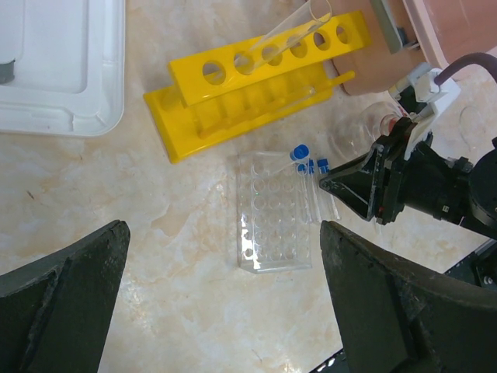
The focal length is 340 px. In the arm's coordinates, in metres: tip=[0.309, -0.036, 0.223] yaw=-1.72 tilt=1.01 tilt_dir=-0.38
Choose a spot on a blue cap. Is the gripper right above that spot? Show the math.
Blue cap: pixel (300, 151)
Going straight down, the gripper lands at: (152, 225)
Offset right in the picture ≈ 0.127 m
Offset up in the picture ≈ 0.071 m
Picture right, in the arm's axes = (cos(yaw), sin(yaw)) = (cos(-1.72), sin(-1.72)) = (-0.149, -0.989)
Picture up, in the arm's axes = (-sin(yaw), cos(yaw)) = (0.989, -0.149)
Move = offset right × picture right + offset up × picture up = 0.127 × (-0.149, -0.989) + 0.071 × (0.989, -0.149) = (0.051, -0.136) m
Target = tip + move = (0.309, -0.036) + (0.051, -0.136) = (0.360, -0.172) m
Distance to move = √(0.051² + (-0.136)²) = 0.145 m
Lined up (within 0.02 m)? 0.145 ≥ 0.02, so no
